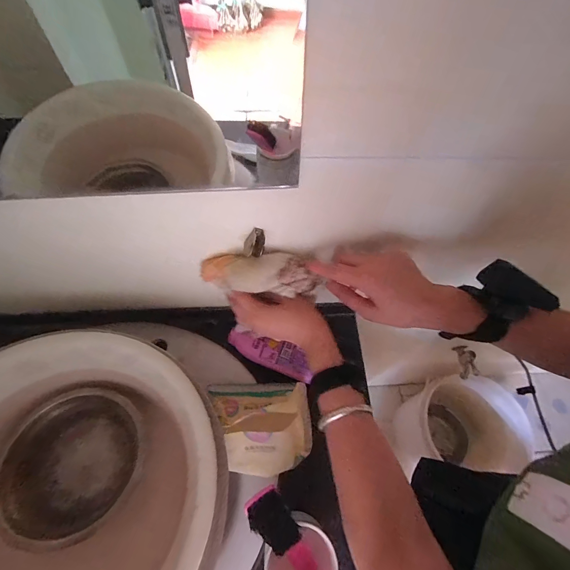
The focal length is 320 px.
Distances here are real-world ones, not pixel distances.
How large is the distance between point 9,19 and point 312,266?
0.876 meters

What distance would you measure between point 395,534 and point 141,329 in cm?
46.1

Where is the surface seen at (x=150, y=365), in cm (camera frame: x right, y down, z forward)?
(-17.0, 10.3, 40.7)

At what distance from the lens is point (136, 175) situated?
604 millimetres

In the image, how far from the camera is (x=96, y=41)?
3.459ft

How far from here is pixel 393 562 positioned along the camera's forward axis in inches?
9.16

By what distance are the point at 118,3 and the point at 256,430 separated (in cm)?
131.9

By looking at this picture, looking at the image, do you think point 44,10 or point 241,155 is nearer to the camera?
point 241,155

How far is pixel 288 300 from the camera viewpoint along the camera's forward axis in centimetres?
38.4

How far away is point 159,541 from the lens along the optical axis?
1.116 ft

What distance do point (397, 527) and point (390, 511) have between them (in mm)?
13

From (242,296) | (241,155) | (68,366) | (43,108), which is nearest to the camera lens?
(242,296)

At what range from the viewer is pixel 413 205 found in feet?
1.132

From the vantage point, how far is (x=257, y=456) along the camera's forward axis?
423mm

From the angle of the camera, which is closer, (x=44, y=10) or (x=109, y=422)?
(x=109, y=422)

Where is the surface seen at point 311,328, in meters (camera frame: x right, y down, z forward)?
(0.032, 0.052, 0.382)

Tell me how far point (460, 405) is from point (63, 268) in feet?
4.102

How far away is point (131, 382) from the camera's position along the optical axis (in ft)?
1.500

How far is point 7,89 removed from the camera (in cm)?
74.1

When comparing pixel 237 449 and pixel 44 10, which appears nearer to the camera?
pixel 237 449

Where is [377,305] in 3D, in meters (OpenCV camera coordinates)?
(0.099, 0.022, 0.341)

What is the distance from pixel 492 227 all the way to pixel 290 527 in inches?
16.00

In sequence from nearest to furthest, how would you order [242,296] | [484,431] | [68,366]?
[242,296] → [68,366] → [484,431]
